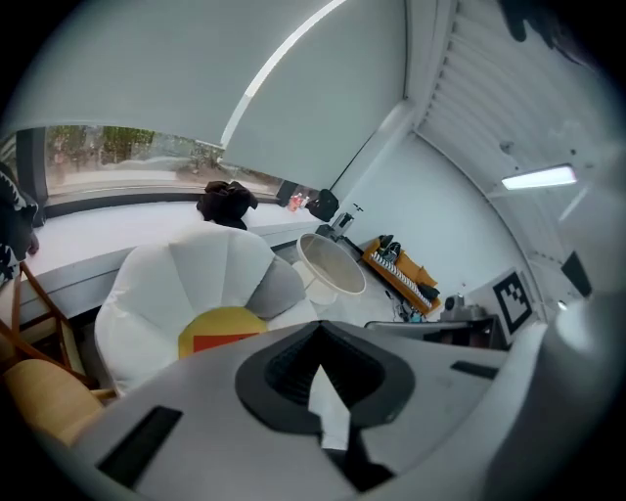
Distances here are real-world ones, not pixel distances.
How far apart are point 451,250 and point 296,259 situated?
9.731 feet

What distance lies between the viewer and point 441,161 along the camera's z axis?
6.659 feet

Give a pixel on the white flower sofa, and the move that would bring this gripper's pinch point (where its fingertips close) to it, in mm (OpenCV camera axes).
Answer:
(185, 278), offset (-497, 62, 333)

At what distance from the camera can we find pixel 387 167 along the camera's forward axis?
243.4 centimetres

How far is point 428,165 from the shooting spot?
2146mm

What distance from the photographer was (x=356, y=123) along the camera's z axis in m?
1.209

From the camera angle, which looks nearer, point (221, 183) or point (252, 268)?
point (252, 268)

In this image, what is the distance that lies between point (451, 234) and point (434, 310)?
1.570 m

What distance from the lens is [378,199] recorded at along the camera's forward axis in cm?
264.4

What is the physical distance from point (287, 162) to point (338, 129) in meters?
0.618

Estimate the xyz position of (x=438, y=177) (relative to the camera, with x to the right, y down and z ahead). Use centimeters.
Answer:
(231.4, -132.1, 212.6)

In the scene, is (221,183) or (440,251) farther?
(440,251)

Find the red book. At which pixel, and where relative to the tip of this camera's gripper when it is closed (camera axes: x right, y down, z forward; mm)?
(223, 341), offset (-334, 278, 312)

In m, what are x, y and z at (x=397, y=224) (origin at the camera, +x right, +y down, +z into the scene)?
(1.593, -0.452, 2.617)

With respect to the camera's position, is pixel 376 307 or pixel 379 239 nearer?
pixel 376 307

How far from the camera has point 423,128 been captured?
1.948 meters

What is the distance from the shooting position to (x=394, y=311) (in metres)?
1.963

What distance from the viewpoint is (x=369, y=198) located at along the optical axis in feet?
8.850

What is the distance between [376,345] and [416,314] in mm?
2671

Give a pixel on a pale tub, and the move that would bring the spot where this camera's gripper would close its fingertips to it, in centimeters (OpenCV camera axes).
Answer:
[332,266], offset (14.2, 11.4, 118.6)
